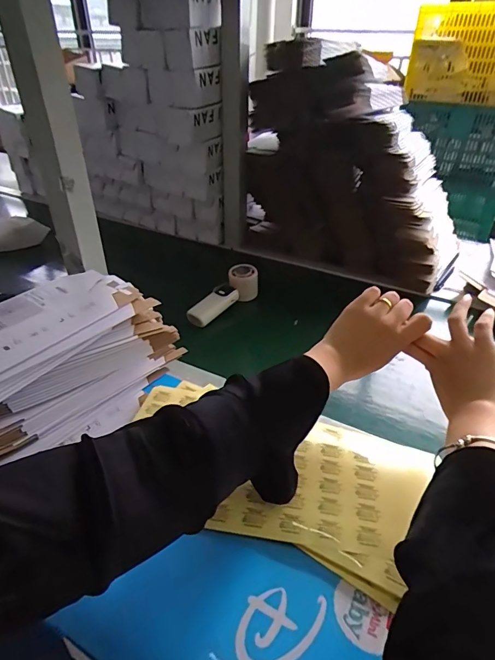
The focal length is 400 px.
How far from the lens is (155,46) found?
2.516 feet

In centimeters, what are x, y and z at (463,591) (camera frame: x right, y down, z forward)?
(11.3, 13.7, 20.9)

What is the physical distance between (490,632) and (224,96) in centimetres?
88.2

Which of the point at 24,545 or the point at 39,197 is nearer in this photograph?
the point at 24,545

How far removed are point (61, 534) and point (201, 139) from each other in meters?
0.79

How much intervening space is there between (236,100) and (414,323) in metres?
0.63

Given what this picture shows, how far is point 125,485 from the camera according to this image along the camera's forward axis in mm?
237

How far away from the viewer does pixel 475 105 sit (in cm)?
225.1

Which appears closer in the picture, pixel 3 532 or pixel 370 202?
pixel 3 532

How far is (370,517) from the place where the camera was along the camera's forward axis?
0.40 m

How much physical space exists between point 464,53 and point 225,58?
200.1 centimetres

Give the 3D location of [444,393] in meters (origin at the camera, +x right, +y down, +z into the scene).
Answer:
(0.213, 0.069, 0.433)

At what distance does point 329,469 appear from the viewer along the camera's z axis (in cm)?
43.8

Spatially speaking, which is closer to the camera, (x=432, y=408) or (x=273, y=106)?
(x=432, y=408)

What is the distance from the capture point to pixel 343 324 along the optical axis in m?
0.46

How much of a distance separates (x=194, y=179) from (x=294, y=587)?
81.1cm

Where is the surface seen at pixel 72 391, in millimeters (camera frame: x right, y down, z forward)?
(-211, 74, 481)

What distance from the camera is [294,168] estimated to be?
899mm

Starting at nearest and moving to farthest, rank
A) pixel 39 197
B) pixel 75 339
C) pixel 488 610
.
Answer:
pixel 488 610
pixel 75 339
pixel 39 197

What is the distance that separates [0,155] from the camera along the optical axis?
181.8 cm

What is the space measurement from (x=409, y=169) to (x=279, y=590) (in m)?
0.72

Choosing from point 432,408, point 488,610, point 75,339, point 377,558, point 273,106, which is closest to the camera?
point 488,610

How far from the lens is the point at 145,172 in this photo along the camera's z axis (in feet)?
3.14
